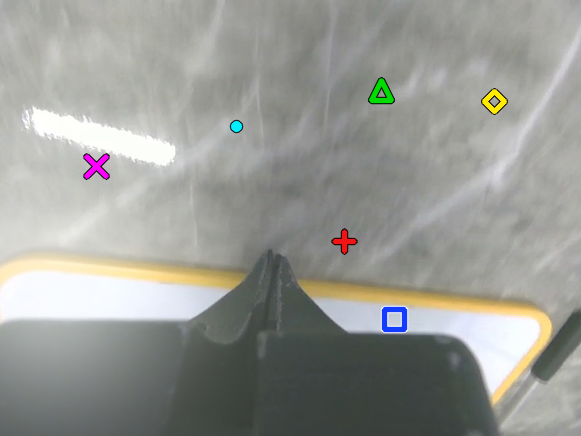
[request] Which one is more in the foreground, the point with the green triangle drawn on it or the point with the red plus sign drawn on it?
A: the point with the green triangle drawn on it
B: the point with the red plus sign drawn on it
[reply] A
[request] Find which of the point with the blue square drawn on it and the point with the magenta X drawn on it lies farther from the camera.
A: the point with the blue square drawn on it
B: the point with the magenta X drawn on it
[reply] A
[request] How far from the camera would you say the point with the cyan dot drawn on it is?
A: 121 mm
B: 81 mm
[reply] A
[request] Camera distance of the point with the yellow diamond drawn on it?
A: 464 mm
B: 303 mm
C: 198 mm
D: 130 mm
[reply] D
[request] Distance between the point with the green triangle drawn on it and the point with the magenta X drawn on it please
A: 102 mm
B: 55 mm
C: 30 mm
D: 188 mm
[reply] A
